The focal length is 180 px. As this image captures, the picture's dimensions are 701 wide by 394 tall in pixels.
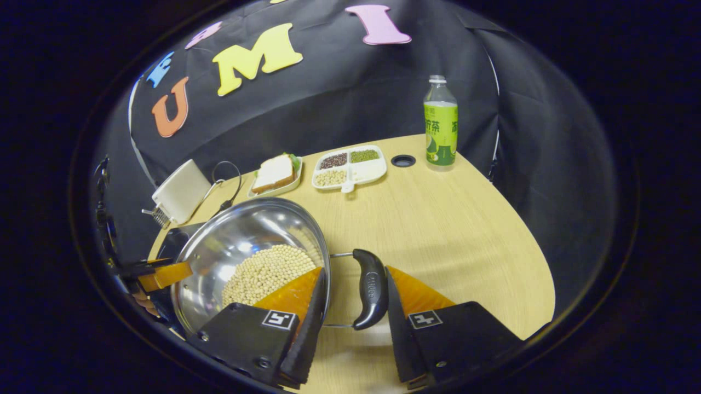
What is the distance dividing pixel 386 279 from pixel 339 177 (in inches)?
11.20

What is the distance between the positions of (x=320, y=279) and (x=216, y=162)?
811 millimetres

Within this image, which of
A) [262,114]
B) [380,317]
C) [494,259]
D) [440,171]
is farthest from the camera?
[262,114]

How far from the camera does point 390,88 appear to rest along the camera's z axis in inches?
18.85

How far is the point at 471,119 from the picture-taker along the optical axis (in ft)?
1.69

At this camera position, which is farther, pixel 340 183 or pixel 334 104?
pixel 334 104

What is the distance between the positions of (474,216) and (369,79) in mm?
558

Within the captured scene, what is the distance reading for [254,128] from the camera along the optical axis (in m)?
0.55

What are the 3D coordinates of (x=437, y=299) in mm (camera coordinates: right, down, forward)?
(50, 66, 79)

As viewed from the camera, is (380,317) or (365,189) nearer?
(380,317)

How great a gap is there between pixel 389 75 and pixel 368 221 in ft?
1.82

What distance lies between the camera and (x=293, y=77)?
0.44 meters

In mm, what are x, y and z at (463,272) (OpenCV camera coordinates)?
(132, 96, 162)

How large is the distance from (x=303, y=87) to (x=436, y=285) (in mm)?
679

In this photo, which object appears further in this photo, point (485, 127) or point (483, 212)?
point (485, 127)

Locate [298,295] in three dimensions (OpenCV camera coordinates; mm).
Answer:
(-34, 68, 93)

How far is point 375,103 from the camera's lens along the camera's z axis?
52.3 cm

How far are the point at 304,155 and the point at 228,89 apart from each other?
1.565ft

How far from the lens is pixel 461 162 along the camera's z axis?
324 millimetres

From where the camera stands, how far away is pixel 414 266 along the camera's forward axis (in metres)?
0.19

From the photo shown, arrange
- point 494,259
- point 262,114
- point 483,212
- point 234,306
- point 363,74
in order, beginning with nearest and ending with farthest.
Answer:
point 234,306 < point 494,259 < point 483,212 < point 363,74 < point 262,114

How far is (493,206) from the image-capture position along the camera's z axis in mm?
217

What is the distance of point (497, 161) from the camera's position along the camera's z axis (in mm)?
598
